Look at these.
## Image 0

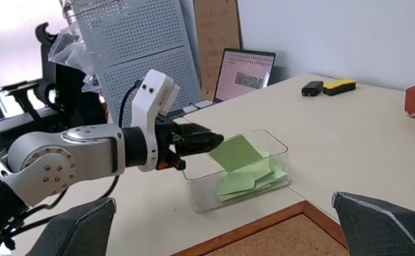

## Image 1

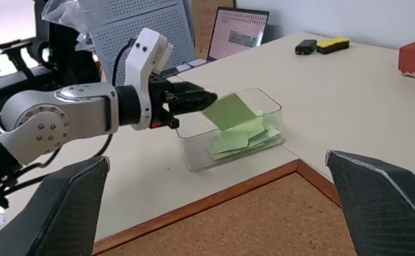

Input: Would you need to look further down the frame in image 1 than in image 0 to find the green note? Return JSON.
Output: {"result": "no"}
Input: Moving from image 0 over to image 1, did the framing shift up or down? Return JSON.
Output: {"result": "down"}
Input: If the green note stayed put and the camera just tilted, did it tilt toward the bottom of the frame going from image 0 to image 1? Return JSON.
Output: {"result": "yes"}
